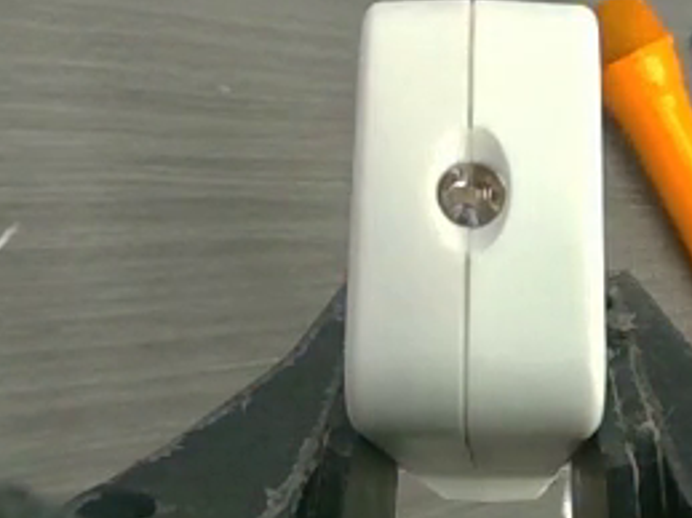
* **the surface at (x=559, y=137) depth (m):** 0.09
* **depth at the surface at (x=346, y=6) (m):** 0.49
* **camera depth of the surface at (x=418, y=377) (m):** 0.09
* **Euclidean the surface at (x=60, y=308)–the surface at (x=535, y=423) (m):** 0.31
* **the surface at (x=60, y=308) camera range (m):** 0.38
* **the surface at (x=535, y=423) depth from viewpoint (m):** 0.09
